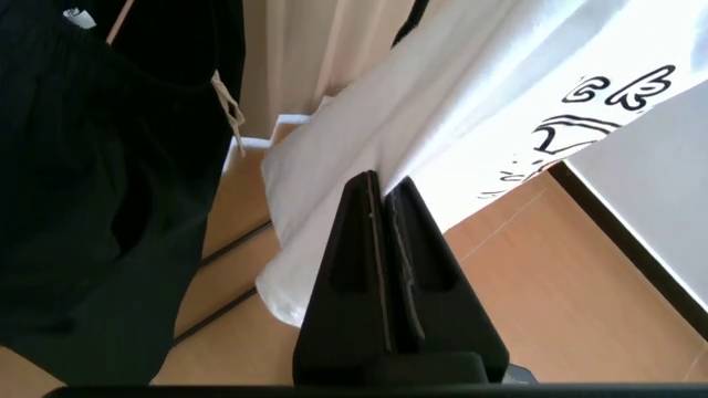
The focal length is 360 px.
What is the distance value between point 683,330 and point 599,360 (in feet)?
1.315

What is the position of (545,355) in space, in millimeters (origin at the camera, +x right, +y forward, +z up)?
(657, 1196, -524)

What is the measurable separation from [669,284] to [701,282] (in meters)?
0.094

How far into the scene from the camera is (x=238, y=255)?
1148mm

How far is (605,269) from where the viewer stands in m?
1.370

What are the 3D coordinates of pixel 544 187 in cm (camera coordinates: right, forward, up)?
(80.9, 148.7, 5.5)

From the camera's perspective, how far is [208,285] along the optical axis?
3.600 ft

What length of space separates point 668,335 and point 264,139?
1.653 m

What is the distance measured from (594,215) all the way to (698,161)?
40.7cm

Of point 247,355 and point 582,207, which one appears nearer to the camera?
point 247,355

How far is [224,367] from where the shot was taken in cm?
102.0

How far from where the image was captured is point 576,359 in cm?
120.8

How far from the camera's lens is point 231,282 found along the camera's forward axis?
111.2 centimetres

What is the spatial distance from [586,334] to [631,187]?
551 mm

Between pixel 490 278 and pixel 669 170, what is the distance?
26.30 inches

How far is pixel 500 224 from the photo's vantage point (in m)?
1.378

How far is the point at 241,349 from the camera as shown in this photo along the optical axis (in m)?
1.047

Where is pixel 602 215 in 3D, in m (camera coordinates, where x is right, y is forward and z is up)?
(0.998, 1.408, -0.058)

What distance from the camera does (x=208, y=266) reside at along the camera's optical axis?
3.666 feet
